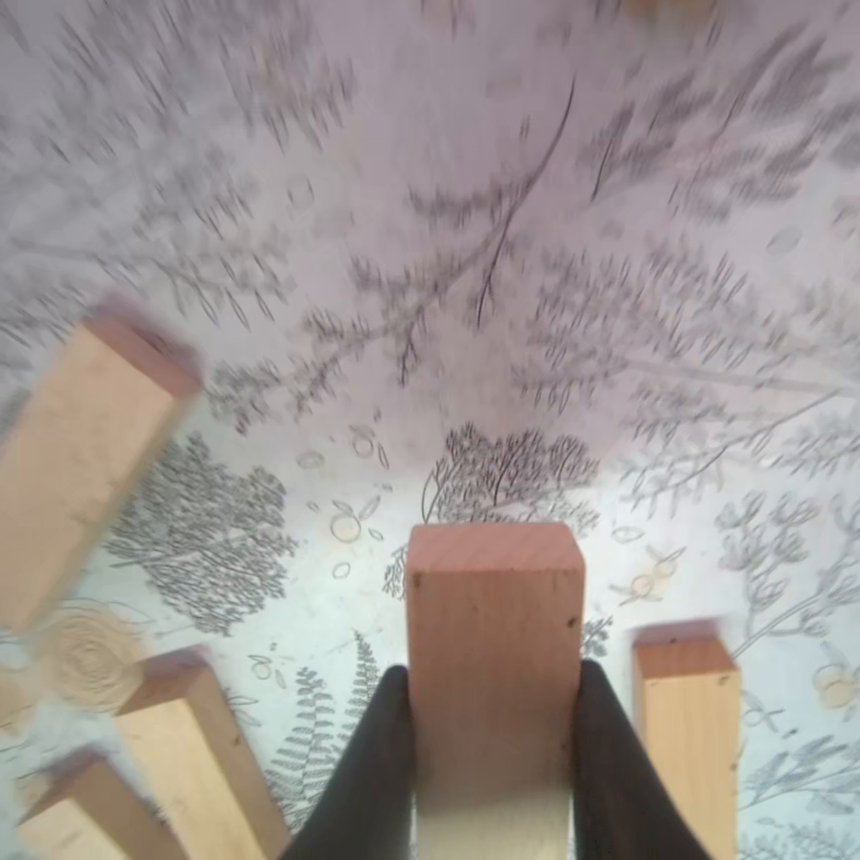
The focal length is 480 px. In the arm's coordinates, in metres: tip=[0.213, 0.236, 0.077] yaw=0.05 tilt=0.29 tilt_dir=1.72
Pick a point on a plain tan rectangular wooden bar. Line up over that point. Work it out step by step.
Plain tan rectangular wooden bar: at (494, 595)
Spot straight below the gripper: (493, 697)
Error right in the picture ≈ -0.001 m
Error up in the picture ≈ 0.029 m
Picture right, in the arm's axes = (cos(yaw), sin(yaw)) = (cos(0.05), sin(0.05)) = (0.999, 0.050)
Picture up, in the arm's axes = (-sin(yaw), cos(yaw)) = (-0.050, 0.999)
Move = error right × picture right + error up × picture up = -0.001 × (0.999, 0.050) + 0.029 × (-0.050, 0.999) = (-0.002, 0.029) m
Goal = tip + move = (0.213, 0.236) + (-0.002, 0.029) = (0.211, 0.265) m
Distance to move = √((-0.002)² + 0.029²) = 0.029 m
Already lined up (within 0.02 m)? 0.029 ≥ 0.02, so no
